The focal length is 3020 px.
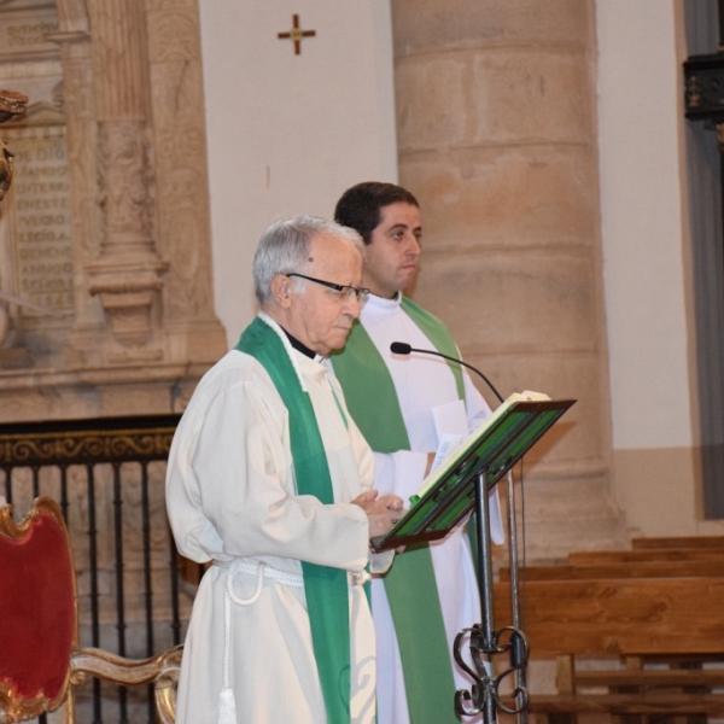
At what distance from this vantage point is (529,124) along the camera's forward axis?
46.5ft

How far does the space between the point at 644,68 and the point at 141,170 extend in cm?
267

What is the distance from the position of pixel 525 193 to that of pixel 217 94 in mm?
2315

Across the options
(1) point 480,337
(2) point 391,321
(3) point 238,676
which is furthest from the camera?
(1) point 480,337

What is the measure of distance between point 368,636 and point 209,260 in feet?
29.3

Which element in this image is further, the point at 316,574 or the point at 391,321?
the point at 391,321

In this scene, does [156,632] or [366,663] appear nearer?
[366,663]

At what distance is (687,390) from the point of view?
15.3m

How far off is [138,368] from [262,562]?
9.05 metres

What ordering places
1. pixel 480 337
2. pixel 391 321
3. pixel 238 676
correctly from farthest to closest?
pixel 480 337 > pixel 391 321 > pixel 238 676

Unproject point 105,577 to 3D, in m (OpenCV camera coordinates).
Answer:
(-1.30, 1.09, 15.27)

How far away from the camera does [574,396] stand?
1430 cm

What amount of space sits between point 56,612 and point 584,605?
157 inches

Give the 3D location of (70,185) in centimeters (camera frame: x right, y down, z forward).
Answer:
(-156, -95, 1620)

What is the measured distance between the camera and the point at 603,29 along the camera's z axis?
15.4m

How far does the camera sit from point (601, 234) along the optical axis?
15.3m

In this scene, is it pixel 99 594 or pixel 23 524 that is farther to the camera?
pixel 99 594

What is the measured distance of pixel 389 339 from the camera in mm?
9430

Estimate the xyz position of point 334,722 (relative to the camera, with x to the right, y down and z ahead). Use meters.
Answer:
(-0.06, 0.78, 6.54)

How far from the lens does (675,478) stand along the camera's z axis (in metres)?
15.3

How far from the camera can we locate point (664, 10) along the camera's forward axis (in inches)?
603

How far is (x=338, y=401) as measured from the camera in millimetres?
7125

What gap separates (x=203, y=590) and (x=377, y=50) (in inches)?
356
